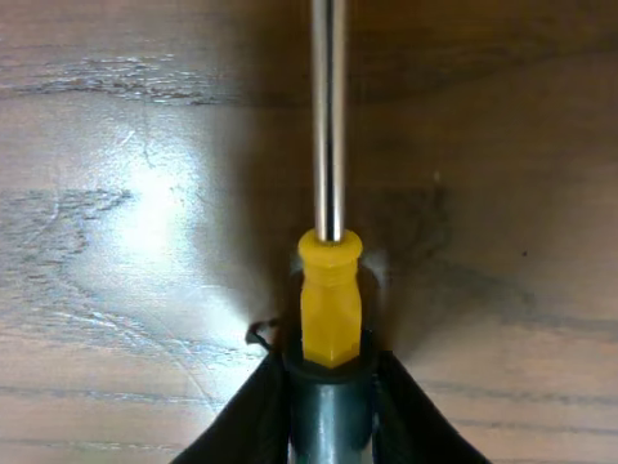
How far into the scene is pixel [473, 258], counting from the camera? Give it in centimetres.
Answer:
8.1 cm
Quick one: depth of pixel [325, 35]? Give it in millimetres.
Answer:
61 mm
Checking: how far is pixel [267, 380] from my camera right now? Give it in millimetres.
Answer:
79 mm
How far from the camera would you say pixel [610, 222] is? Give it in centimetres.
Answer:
7.6 cm
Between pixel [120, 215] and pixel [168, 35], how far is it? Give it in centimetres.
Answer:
3.3 cm
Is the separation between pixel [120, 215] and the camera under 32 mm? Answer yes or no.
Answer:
no
